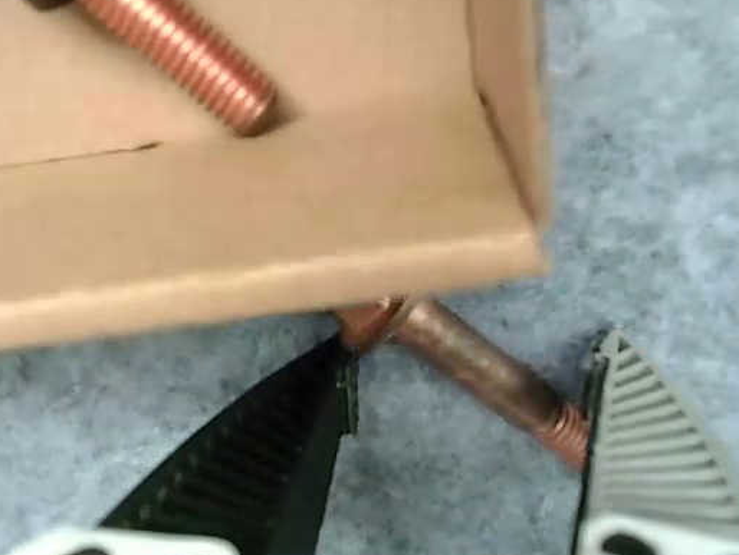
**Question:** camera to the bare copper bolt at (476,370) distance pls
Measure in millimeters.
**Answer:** 116

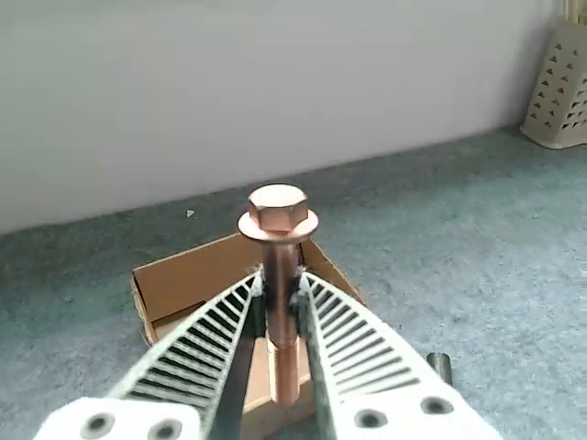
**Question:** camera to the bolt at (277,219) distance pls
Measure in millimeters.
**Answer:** 105

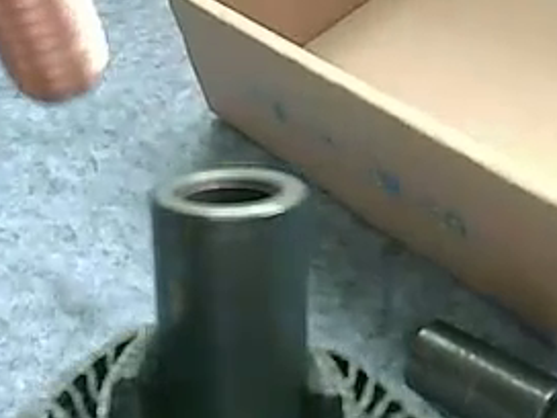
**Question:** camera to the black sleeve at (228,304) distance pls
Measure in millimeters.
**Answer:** 108

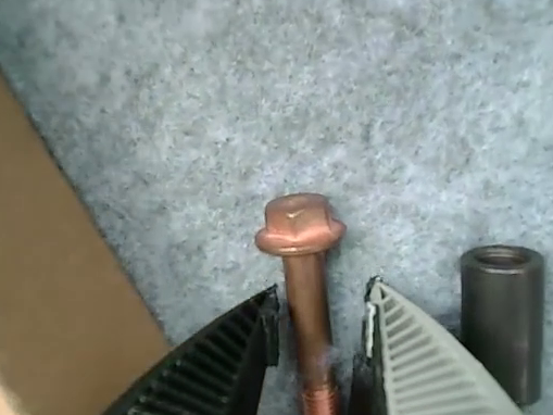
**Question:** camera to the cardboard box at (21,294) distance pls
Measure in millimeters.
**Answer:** 86

